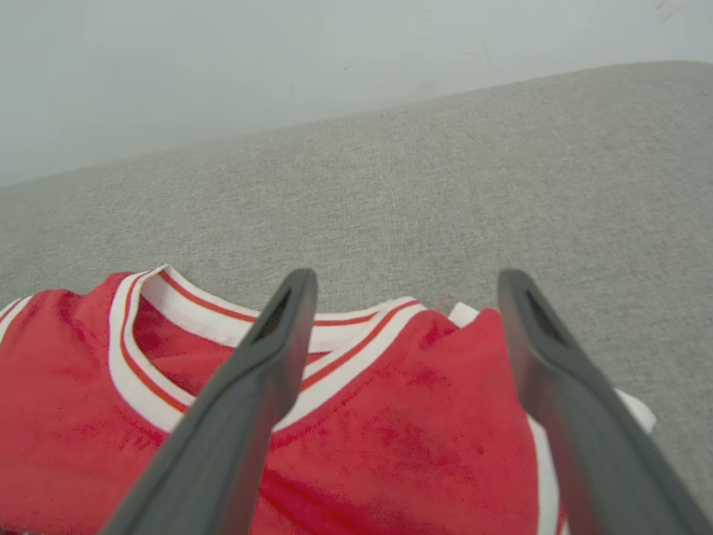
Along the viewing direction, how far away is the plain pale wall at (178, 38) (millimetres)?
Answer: 502 mm.
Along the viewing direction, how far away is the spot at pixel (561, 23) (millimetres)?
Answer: 484 mm.
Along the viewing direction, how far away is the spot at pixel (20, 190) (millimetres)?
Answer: 417 mm.
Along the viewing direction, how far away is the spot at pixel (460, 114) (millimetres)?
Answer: 345 mm.
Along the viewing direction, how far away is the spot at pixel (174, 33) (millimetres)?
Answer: 498 mm.
